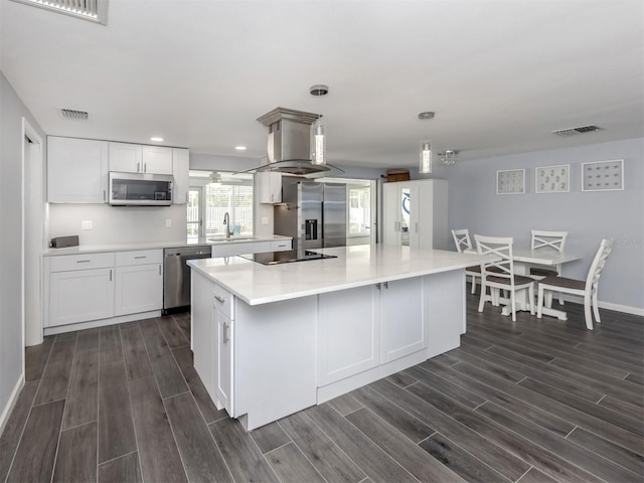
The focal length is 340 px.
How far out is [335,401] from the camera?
2.31 meters

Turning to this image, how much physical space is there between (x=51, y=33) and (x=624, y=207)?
5877 mm

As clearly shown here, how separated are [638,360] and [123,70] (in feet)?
15.1

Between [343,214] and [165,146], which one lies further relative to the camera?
[343,214]

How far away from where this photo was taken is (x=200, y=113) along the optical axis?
3.04m

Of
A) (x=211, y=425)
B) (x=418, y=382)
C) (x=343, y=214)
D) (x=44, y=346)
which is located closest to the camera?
(x=211, y=425)

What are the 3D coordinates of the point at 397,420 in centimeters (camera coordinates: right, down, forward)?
(48, 112, 210)

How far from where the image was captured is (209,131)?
3.70 m

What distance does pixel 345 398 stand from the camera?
2352 millimetres

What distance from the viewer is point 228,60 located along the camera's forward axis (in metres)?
2.01

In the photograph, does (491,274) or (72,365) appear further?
(491,274)

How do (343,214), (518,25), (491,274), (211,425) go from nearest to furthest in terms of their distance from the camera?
(518,25) → (211,425) → (491,274) → (343,214)

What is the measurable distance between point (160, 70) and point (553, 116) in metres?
3.41

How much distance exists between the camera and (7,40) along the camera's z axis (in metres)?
1.76

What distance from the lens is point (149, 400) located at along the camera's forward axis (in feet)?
7.56

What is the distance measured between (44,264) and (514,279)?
5.37 meters

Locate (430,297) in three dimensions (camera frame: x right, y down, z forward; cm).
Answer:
(94, 49, 293)

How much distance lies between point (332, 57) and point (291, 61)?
251 millimetres

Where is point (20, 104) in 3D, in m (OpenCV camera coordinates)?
(-2.34, -1.07, 2.60)

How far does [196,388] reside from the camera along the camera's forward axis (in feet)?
8.10

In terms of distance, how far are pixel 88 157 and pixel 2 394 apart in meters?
2.89

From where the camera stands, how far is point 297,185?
5.51 meters

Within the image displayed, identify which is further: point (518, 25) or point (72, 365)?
point (72, 365)
